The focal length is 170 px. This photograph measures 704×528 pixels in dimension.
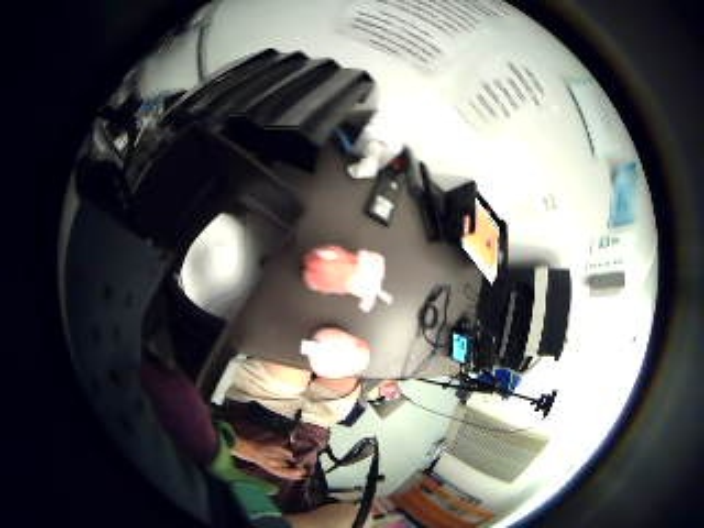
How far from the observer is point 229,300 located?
288mm

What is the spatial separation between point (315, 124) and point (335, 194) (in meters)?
0.245

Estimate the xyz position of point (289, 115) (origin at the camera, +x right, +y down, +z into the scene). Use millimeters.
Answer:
(-92, -189, 171)

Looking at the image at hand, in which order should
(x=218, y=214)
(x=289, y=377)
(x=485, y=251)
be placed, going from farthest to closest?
(x=485, y=251) → (x=289, y=377) → (x=218, y=214)

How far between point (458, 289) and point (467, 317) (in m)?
0.149

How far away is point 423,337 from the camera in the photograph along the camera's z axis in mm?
504

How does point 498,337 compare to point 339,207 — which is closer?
point 339,207

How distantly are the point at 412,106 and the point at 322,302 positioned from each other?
0.580 m

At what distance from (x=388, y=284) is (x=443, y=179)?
469mm

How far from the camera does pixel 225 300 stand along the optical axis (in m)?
0.284

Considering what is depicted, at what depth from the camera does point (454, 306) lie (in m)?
0.582

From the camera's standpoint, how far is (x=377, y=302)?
0.448 m

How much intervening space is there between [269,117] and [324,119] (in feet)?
0.260

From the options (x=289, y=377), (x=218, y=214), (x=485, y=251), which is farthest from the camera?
(x=485, y=251)

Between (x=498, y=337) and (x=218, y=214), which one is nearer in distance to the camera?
(x=218, y=214)

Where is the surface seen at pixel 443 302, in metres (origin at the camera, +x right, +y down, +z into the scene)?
(0.318, 0.178, 0.558)

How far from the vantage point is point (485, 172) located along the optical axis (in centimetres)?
44.6

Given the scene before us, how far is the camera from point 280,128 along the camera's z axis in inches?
6.83

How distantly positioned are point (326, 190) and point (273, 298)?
11.82 inches

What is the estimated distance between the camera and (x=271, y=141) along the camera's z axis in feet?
0.694

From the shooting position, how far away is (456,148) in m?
0.420

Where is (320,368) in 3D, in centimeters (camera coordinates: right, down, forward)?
(-7.4, 22.8, 28.6)

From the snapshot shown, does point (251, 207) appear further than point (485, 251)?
No
